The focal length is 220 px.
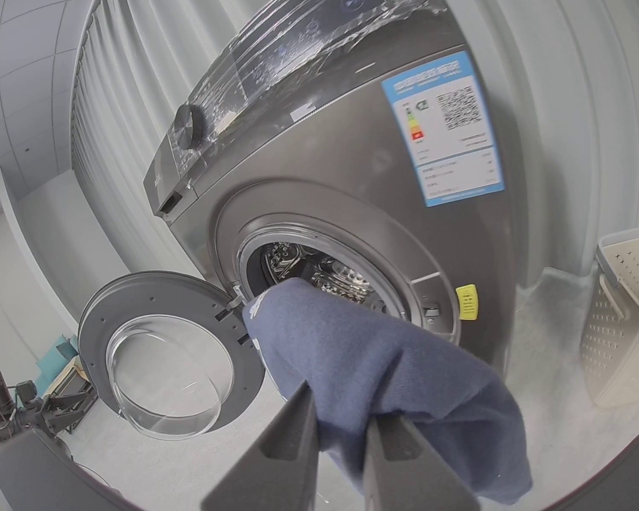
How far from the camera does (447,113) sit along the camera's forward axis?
13.0 centimetres

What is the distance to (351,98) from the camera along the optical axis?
0.155m

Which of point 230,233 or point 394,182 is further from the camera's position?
point 230,233

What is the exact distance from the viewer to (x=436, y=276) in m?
0.218

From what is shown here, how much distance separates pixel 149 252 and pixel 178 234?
7.504 ft

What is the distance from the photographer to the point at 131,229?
82.14 inches

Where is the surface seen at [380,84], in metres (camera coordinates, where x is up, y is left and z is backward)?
(0.130, -0.044, -0.140)

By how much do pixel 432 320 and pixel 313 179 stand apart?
0.225 m

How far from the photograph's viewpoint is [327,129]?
0.591 feet

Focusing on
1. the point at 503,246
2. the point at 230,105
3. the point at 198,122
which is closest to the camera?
the point at 503,246

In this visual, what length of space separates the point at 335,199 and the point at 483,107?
0.157 meters

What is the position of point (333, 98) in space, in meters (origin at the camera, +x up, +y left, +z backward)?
(0.130, -0.010, -0.162)

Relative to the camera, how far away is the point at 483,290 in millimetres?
194

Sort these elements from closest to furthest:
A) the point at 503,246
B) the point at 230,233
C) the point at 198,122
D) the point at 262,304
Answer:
the point at 262,304 < the point at 503,246 < the point at 198,122 < the point at 230,233

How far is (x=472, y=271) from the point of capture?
19.0 centimetres

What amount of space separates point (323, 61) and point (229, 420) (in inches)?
28.81

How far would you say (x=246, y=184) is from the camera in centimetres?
26.9

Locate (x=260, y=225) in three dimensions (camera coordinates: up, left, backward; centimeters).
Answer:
(4.4, 8.5, -31.4)

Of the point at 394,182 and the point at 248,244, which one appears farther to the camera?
the point at 248,244

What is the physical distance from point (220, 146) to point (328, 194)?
146 millimetres

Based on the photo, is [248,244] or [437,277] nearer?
[437,277]

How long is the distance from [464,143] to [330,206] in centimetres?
14.3

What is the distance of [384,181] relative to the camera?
0.609ft
